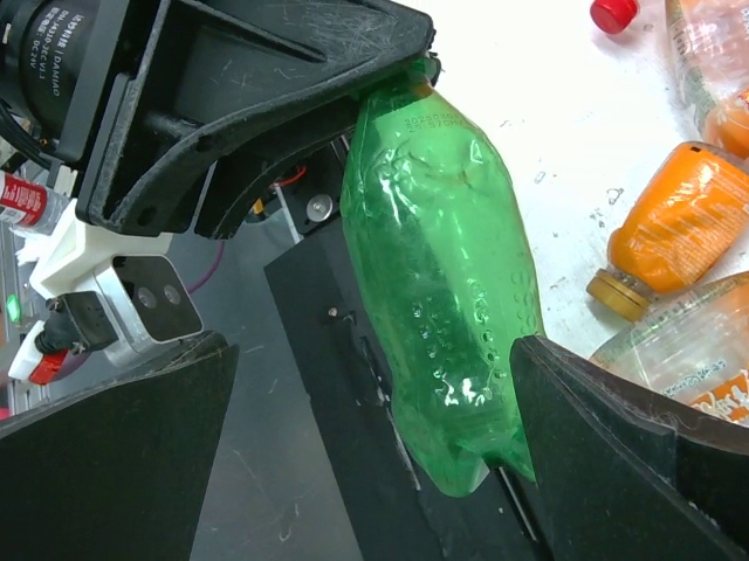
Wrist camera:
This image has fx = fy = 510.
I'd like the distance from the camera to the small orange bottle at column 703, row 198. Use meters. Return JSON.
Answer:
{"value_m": 0.305}
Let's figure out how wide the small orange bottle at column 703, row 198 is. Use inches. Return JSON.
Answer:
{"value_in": 2.3}
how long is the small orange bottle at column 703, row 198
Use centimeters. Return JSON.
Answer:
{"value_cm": 11.6}
